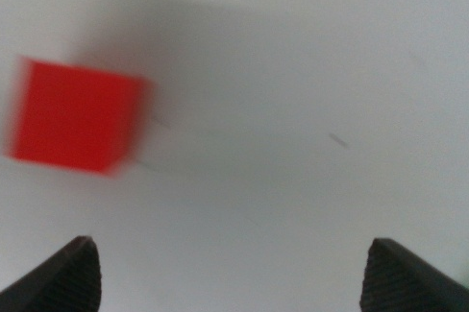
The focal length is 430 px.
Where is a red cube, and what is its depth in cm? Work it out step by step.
Location: (77, 121)
Endpoints: (69, 167), (86, 69)
Size in the image = sqrt((86 - 69)^2 + (167 - 69)^2) = 99 px
Real size ≈ 4.4 cm
Distance from the camera = focal length * real size / size in the image = 430 * 4.4 / 99 = 19.1 cm
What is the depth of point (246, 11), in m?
0.236
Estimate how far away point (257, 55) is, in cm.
23.9
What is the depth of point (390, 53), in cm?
23.6
